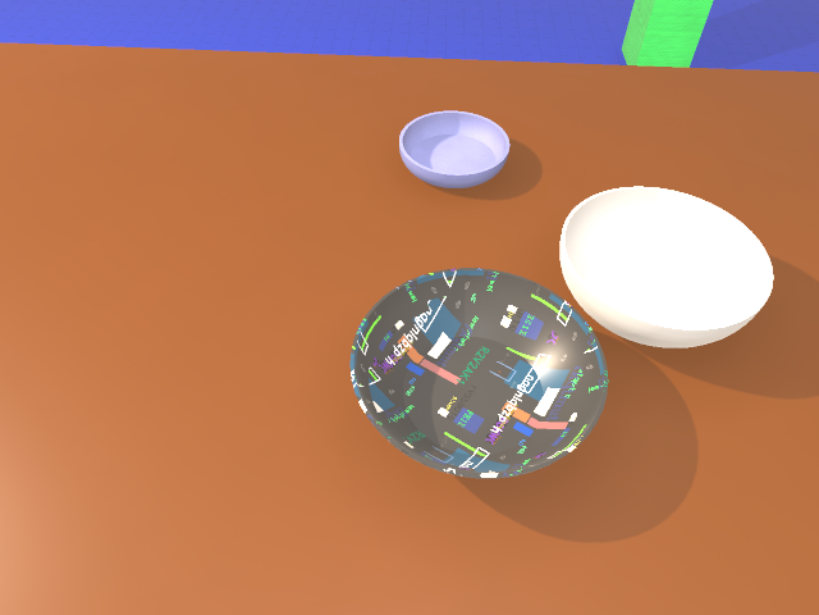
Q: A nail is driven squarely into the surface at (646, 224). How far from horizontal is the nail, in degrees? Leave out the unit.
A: 34
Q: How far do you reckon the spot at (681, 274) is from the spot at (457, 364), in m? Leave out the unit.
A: 0.14
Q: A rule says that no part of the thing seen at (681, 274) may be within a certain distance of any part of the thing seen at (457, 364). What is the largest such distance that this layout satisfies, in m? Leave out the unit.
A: 0.01
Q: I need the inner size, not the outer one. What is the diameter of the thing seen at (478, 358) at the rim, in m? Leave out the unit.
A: 0.11
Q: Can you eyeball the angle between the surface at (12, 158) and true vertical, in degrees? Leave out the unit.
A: 90
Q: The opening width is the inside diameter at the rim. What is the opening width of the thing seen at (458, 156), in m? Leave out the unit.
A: 0.07
